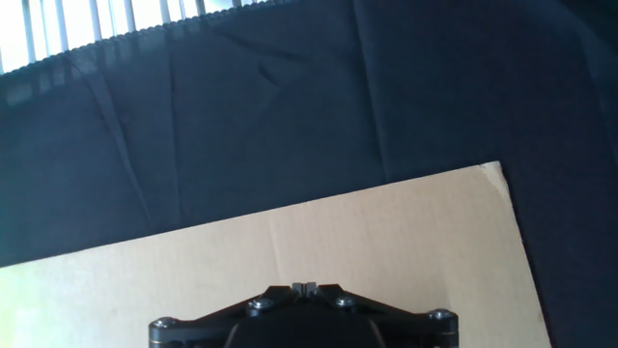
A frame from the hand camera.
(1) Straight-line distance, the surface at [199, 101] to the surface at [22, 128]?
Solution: approximately 19.9 centimeters
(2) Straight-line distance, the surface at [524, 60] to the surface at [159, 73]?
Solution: approximately 37.2 centimeters
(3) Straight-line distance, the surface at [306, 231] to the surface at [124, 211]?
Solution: approximately 19.1 centimeters
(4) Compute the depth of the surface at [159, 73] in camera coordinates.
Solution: approximately 46.8 centimeters
